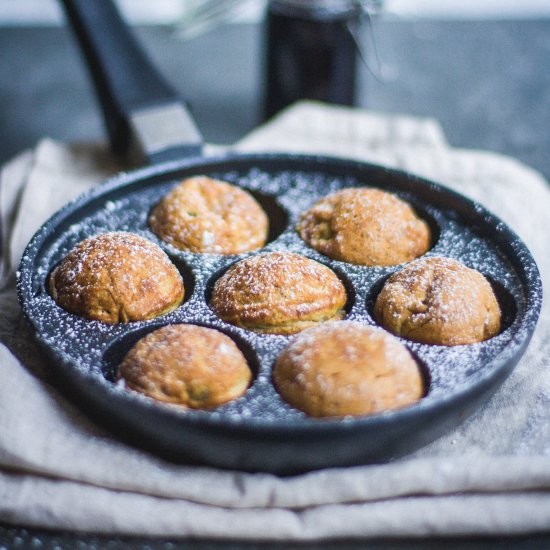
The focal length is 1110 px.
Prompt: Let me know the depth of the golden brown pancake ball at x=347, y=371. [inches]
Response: 17.8 in.

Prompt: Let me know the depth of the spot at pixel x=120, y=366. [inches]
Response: 18.6 in.

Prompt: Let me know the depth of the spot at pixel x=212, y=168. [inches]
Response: 24.4 in.

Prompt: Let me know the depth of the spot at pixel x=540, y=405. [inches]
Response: 19.4 in.

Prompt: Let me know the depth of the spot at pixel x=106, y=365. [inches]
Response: 18.9 in.

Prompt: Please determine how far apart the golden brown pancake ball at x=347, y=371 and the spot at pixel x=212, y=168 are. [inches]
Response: 8.0 in.

